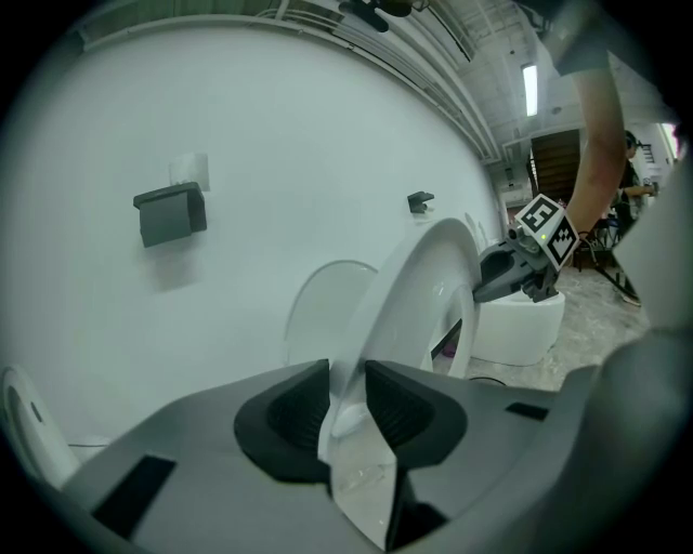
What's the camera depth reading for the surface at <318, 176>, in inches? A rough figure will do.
From the lens, the surface at <318, 176> is about 23 in away.
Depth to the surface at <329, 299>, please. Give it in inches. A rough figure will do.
The scene depth at the surface at <329, 299> is 12 in.
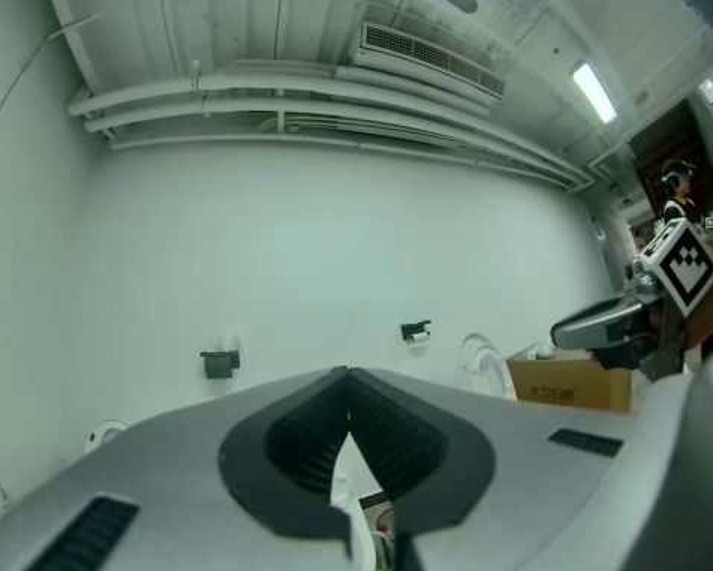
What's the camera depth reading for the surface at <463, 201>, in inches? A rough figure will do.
From the lens, the surface at <463, 201> is about 77 in away.
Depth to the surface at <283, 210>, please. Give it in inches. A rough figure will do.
The scene depth at the surface at <283, 210> is 55 in.
